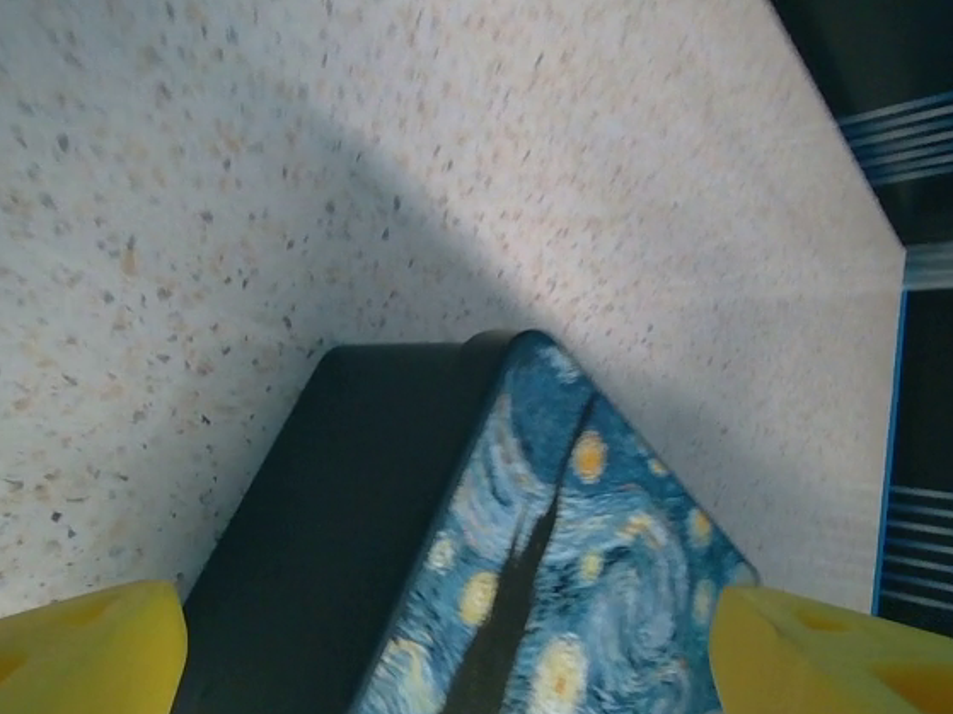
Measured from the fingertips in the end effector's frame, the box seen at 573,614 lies 31mm to the right, 53mm down and 51mm forward.
